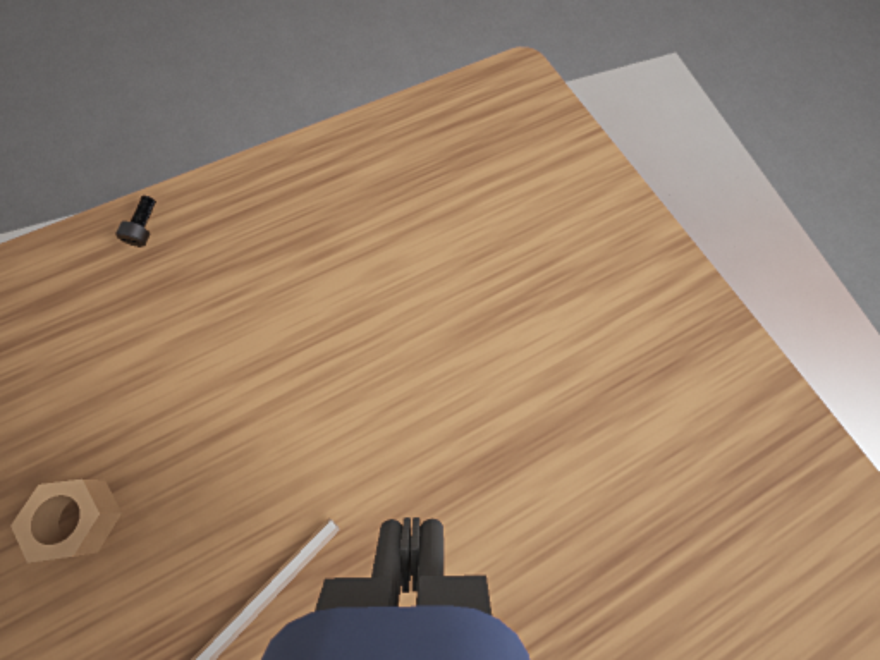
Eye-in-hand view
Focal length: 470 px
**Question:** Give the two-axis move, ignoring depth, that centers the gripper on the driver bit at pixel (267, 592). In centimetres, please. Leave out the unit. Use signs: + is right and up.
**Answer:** (-6.8, -5.9)

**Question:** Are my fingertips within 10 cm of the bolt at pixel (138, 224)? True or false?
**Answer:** false

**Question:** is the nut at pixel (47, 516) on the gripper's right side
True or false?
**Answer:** false

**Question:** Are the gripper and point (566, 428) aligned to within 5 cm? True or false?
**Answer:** false

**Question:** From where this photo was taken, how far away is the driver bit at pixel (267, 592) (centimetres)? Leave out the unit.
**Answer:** 21.0

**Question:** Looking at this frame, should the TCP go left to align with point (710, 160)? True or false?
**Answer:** false

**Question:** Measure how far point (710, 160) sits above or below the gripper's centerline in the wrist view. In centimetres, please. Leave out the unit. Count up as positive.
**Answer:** +14.4

